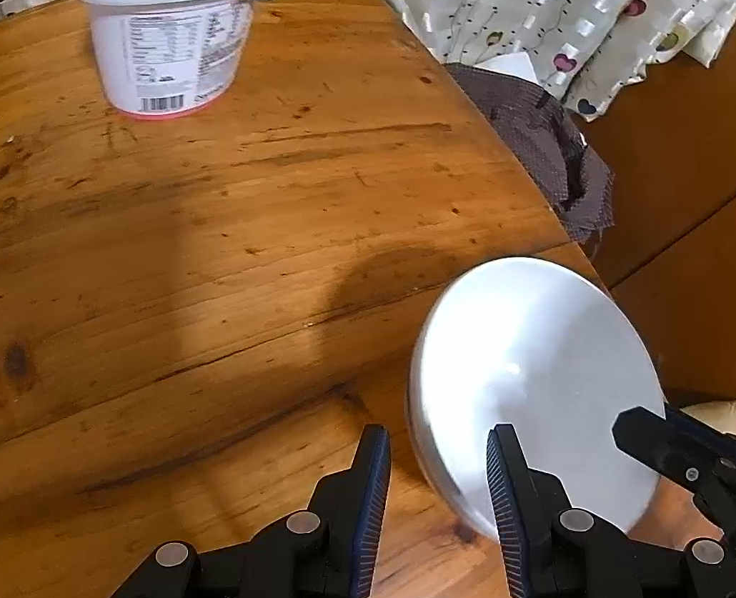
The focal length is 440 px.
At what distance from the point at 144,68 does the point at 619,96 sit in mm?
861

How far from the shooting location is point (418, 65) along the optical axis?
0.321 metres

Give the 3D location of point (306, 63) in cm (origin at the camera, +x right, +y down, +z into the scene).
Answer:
(-4.9, -16.7, 28.1)

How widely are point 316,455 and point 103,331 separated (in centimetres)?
10.4

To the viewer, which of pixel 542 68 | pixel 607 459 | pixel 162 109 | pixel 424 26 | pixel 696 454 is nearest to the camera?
pixel 696 454

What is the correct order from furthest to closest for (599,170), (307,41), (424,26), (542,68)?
1. (542,68)
2. (599,170)
3. (424,26)
4. (307,41)

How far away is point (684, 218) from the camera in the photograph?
689 millimetres

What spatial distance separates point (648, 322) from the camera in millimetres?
834

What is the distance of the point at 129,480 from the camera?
0.140 metres

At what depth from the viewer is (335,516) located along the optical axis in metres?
0.083

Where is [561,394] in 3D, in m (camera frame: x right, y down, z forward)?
(0.082, 0.041, 0.171)

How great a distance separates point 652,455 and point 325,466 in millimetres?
127

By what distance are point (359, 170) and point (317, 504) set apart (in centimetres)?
19.5

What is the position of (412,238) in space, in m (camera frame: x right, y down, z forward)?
(0.023, -0.032, 0.231)

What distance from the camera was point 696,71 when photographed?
56.1 cm

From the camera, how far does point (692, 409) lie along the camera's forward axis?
0.702m

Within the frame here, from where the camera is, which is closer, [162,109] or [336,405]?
[336,405]

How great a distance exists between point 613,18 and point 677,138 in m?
0.268

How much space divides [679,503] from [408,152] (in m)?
0.282

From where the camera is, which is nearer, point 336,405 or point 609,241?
point 336,405

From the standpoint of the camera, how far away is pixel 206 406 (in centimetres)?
16.3

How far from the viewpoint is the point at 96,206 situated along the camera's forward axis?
0.611ft

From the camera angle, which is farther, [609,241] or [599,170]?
[609,241]
